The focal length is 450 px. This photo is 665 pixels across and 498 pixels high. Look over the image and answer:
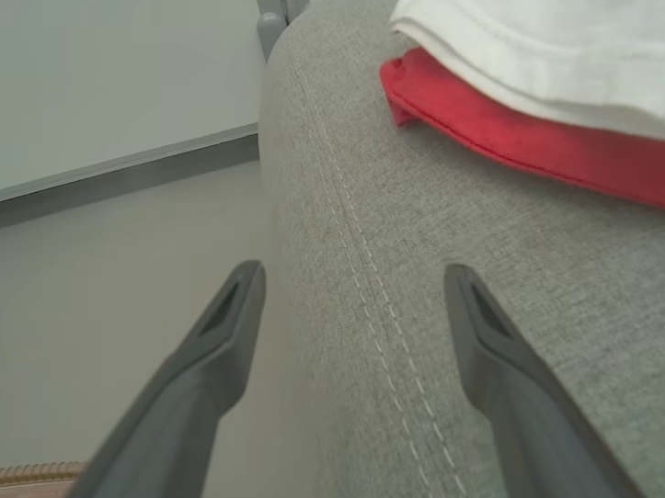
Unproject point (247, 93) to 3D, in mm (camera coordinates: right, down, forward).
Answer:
(-134, -248, 712)

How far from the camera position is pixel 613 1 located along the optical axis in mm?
117

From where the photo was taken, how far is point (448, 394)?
116mm

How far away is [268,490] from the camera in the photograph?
42.4 centimetres

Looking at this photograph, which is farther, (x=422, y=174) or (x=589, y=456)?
(x=422, y=174)

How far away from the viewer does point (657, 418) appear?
0.091 m

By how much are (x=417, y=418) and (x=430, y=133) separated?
0.344 feet

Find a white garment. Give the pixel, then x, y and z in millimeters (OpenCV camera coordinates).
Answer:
[623, 29], at (72, -54, 107)

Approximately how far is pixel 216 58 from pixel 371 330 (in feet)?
2.090

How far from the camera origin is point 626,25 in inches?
4.23

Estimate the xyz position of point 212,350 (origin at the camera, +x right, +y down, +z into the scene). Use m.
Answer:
(-0.022, 0.019, 0.084)

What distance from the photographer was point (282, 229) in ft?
0.749

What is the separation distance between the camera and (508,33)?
5.42 inches

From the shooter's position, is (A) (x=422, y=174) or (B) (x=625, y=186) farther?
(A) (x=422, y=174)

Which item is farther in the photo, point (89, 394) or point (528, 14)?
point (89, 394)

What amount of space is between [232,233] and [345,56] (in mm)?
465

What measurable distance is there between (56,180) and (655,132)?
2.732ft

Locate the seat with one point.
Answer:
(576, 322)

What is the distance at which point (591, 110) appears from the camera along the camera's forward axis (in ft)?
0.343
